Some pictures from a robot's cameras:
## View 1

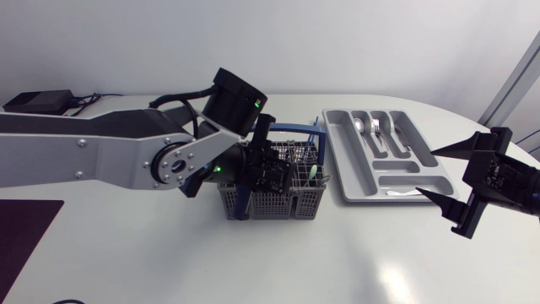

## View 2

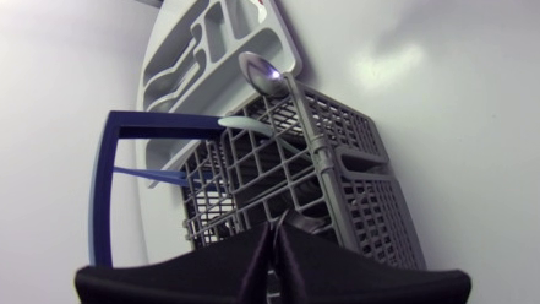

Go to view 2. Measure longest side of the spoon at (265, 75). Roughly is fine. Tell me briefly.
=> Somewhere around 37 mm.
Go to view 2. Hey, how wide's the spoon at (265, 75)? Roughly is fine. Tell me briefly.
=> Maybe 18 mm.
